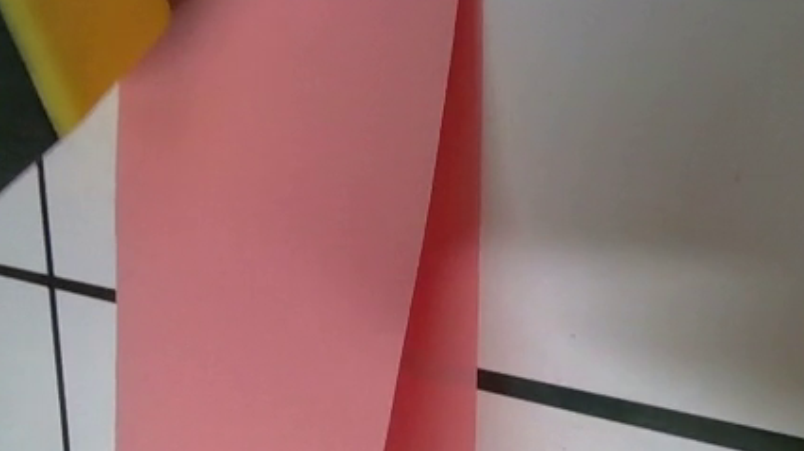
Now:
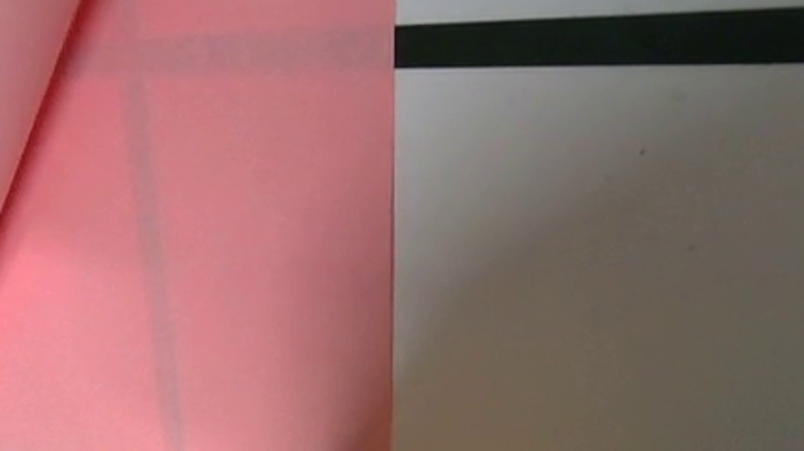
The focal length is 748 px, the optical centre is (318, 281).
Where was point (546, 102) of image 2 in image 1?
[518, 415]
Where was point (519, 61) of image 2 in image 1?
[506, 393]
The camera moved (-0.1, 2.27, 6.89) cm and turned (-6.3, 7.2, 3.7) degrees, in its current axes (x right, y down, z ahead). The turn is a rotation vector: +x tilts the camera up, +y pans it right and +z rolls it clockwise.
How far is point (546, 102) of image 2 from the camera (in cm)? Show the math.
In image 1: (518, 415)
Lens distortion: small
Corrected for the turn = (518, 415) rotated by (6.3, -7.2, -3.7) degrees = (423, 319)
Shift in y = 319 - 102 = 217 px
Pixels from centre = 319 - 281 = 38 px
Depth = (focal length * move down - pixels from centre * move ahead) / shift = (748 * 2.27 - 38 * 6.89) / 217 = (1697.96 - 261.82) / 217 = 1436.14 / 217 = 6.6 cm
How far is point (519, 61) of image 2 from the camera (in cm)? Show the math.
In image 1: (506, 393)
Lens distortion: small
Corrected for the turn = (506, 393) rotated by (6.3, -7.2, -3.7) degrees = (411, 299)
Shift in y = 299 - 61 = 238 px
Pixels from centre = 299 - 281 = 18 px
Depth = (focal length * move down - pixels from centre * move ahead) / shift = (748 * 2.27 - 18 * 6.89) / 238 = (1697.96 - 124.02) / 238 = 1573.94 / 238 = 6.6 cm
